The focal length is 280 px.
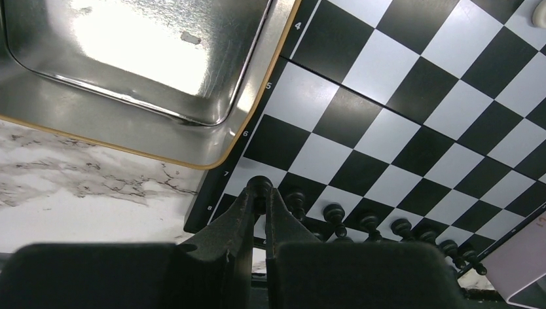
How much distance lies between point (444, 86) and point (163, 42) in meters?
0.158

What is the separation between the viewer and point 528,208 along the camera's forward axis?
0.236 meters

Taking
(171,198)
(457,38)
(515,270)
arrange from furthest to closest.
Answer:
(515,270)
(171,198)
(457,38)

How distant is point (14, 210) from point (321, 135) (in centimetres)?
21.9

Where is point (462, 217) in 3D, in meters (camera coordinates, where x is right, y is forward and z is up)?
(0.158, 0.232, -0.053)

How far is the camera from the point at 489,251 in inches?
10.46

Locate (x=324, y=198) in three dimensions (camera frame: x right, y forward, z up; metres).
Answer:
(0.037, 0.202, -0.031)

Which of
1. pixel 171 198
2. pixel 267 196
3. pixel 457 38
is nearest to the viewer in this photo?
pixel 267 196

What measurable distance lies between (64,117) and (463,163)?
0.798ft

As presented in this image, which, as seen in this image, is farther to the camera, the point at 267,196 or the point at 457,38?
the point at 457,38

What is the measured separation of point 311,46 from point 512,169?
0.183 m

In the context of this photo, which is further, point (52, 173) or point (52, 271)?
point (52, 173)

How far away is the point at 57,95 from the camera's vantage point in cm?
14.9

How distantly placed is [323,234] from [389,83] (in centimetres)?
12.3

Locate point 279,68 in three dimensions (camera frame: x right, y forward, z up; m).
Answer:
(0.003, 0.148, 0.045)

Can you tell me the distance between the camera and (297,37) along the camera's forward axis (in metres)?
0.140

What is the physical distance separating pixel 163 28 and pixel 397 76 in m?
0.127

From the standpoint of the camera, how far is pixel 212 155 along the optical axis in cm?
14.5

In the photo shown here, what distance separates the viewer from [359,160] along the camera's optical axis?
186mm

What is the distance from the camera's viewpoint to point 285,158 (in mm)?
179

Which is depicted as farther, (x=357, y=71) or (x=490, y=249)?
(x=490, y=249)

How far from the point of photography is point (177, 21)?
5.60 inches

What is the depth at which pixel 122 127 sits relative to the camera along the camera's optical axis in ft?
0.489
